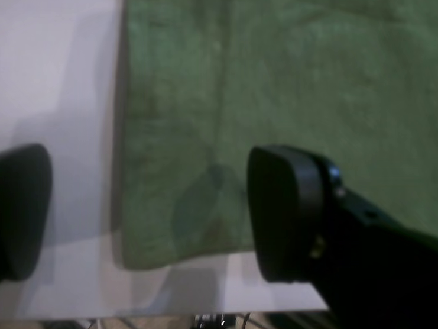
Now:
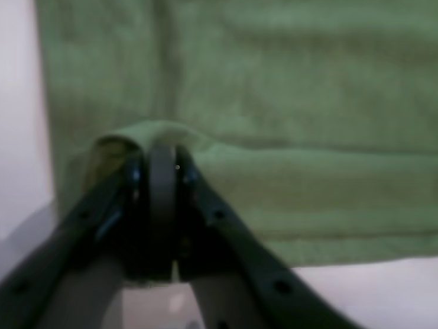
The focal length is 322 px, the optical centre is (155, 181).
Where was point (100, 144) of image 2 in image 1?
moved
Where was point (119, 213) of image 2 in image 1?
on the gripper
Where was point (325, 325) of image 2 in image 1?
on the gripper
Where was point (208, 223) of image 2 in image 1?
on the gripper
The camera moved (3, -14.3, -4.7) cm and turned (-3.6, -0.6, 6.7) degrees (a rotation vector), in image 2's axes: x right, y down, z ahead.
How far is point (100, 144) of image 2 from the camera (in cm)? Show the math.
In image 1: it moved, so can't triangulate
Estimated depth ≈ 13.9 cm
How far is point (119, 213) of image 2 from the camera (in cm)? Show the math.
In image 1: it moves with the camera, so can't triangulate
Estimated depth ≈ 8.8 cm
